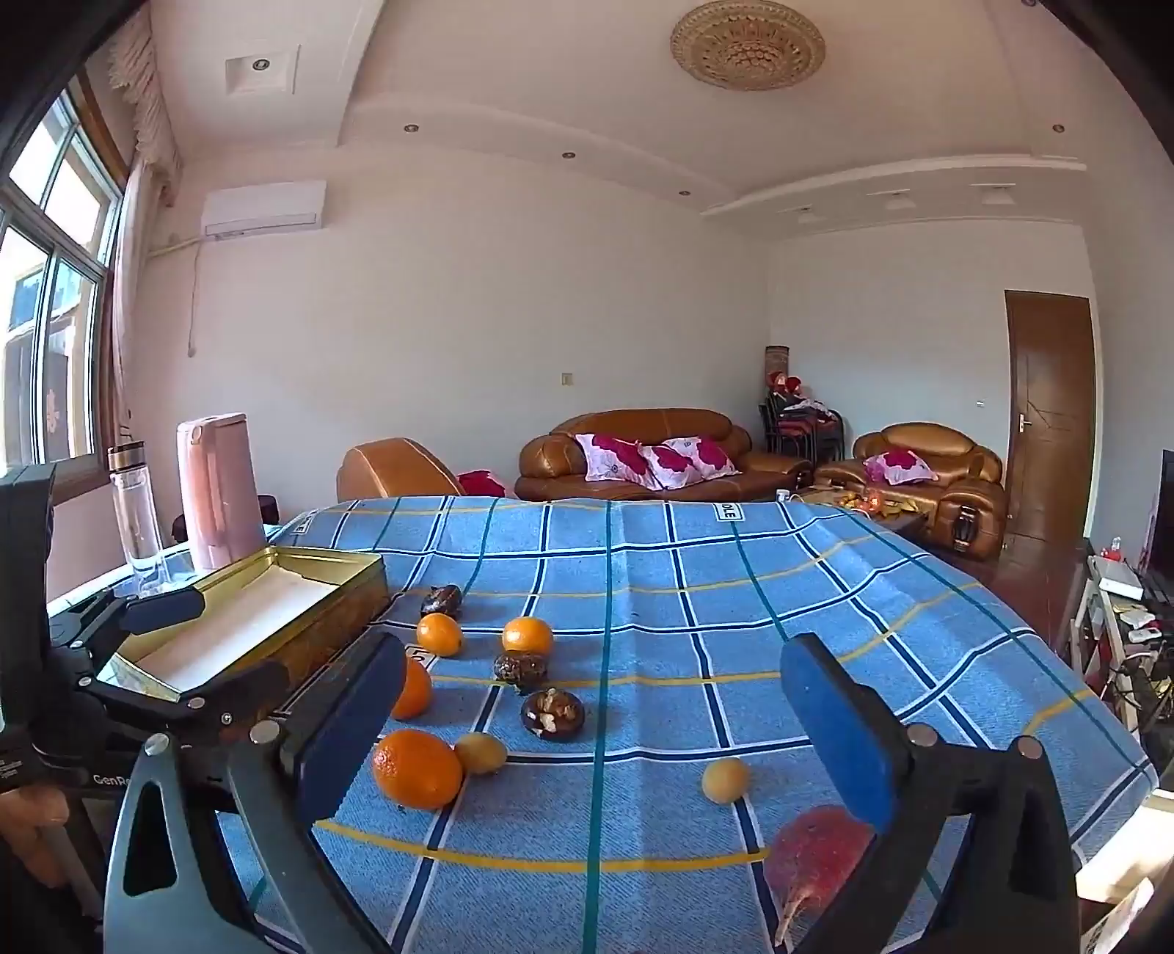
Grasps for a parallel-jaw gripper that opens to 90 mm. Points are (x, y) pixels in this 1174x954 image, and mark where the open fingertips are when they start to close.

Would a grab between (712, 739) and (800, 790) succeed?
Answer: No

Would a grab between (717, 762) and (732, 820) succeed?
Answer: Yes

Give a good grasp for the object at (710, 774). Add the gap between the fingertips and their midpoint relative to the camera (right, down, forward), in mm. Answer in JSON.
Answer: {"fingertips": [[682, 782], [766, 795]], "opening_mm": 47, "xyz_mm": [70, 151, 198]}

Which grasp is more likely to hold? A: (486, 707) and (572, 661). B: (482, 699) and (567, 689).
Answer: A

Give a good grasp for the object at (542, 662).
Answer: [[482, 682], [563, 674]]

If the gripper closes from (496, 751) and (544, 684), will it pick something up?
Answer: No

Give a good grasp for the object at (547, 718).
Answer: [[511, 715], [598, 724]]

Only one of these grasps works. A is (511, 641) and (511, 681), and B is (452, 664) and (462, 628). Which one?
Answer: B

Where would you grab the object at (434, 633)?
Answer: [[410, 641], [472, 650]]

